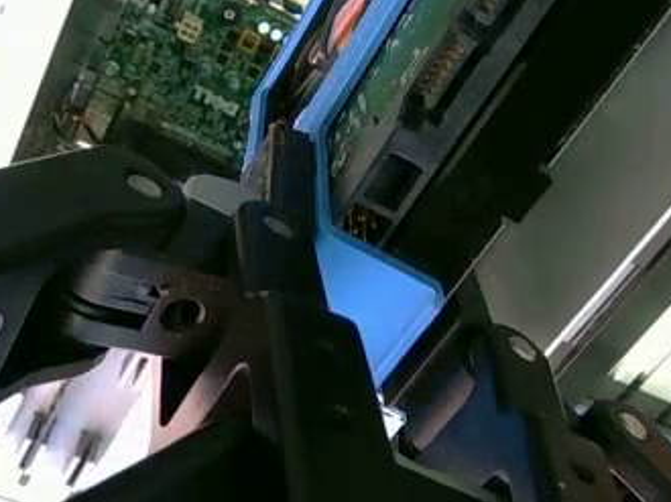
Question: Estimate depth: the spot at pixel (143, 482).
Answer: ~7.1 cm

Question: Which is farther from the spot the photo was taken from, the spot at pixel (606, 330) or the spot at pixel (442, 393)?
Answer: the spot at pixel (606, 330)

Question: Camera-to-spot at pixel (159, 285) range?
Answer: ~10.3 cm

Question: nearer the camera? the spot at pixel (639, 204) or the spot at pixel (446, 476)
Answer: the spot at pixel (446, 476)

